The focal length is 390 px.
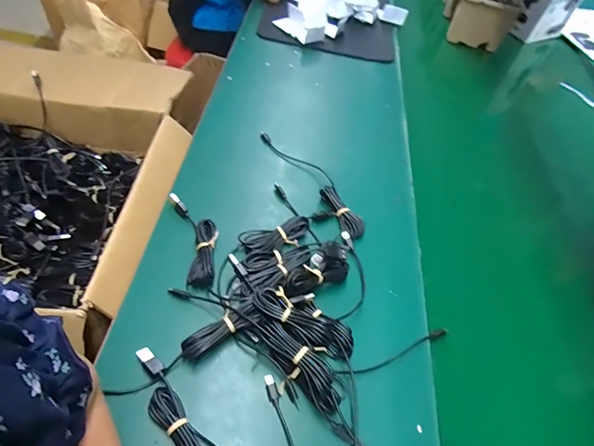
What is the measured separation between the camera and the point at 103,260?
0.429 meters

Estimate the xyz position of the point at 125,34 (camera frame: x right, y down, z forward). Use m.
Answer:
(-0.520, -0.574, 1.186)

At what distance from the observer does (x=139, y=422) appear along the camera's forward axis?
0.356 m

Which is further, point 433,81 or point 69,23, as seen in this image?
point 69,23

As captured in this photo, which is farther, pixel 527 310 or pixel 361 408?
pixel 527 310

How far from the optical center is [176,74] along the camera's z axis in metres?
0.797

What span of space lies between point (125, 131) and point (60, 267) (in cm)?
25.8

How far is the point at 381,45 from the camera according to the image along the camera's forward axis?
89.9cm

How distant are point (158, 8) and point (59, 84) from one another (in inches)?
32.51

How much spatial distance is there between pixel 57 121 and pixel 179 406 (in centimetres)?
55.1

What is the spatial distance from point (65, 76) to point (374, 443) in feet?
2.882

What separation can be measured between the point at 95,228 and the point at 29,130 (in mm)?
238

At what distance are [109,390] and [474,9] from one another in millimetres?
1003

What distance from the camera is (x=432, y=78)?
1060 mm

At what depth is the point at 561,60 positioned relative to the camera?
3.415 ft

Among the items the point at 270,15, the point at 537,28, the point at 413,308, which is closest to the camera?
the point at 413,308

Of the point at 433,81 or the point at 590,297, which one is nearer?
the point at 590,297

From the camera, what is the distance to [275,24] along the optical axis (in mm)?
842

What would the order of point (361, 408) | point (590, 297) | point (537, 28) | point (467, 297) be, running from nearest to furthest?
point (361, 408)
point (590, 297)
point (467, 297)
point (537, 28)

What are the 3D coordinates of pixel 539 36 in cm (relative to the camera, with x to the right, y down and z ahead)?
(61.5, -47.2, 99.0)

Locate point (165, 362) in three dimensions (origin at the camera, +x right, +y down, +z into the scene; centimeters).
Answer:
(-13.5, 14.3, 40.1)

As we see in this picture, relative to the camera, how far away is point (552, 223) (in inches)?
28.23

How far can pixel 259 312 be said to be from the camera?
412mm
